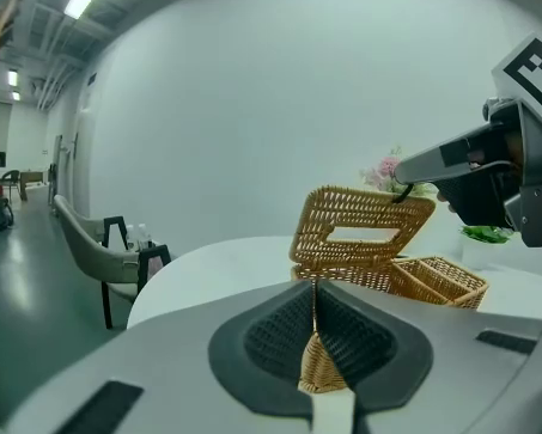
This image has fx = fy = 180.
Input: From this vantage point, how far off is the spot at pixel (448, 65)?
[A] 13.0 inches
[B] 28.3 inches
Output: [A] 13.0 inches
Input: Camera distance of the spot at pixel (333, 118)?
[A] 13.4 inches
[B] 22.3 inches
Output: [B] 22.3 inches
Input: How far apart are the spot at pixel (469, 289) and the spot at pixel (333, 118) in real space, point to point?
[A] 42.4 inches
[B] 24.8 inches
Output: [B] 24.8 inches
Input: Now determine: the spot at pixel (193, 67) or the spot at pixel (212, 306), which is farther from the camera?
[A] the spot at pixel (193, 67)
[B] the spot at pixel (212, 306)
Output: [A] the spot at pixel (193, 67)
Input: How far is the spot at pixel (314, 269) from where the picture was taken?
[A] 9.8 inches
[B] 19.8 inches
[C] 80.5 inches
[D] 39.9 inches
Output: [A] 9.8 inches
